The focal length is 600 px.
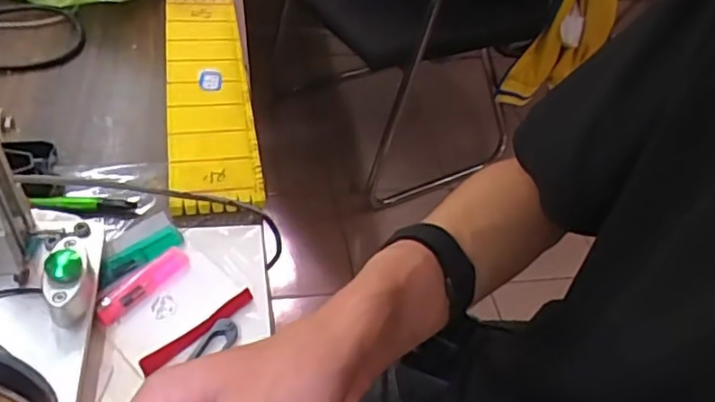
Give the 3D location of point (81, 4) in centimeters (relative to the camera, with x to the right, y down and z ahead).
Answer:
(-30.8, -21.9, 67.4)

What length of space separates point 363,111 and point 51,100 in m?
1.043

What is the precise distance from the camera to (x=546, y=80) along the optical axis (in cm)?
132.6

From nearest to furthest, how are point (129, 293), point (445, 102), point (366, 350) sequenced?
1. point (366, 350)
2. point (129, 293)
3. point (445, 102)

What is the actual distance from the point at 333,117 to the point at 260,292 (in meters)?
1.109

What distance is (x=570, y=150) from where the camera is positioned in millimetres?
370

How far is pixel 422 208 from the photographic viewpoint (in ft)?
4.672

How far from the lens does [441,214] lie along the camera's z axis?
0.379 meters

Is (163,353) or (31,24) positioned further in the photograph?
(31,24)

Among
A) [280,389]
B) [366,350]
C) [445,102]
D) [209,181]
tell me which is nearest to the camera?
[280,389]

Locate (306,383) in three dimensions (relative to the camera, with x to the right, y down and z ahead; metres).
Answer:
(-0.021, 0.077, 0.254)

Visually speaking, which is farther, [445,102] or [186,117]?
[445,102]

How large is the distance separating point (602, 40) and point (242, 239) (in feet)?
3.424

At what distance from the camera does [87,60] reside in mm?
644

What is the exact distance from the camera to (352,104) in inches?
62.26

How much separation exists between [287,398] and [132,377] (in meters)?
0.203

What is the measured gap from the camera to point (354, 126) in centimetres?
153.3

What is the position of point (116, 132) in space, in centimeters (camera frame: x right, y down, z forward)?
(-22.9, -6.5, 57.4)

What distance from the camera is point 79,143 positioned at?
1.799 feet

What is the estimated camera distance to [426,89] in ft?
4.712

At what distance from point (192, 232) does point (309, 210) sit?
34.46 inches

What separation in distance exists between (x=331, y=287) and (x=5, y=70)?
2.586ft

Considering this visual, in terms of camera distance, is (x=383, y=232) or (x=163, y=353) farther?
(x=383, y=232)
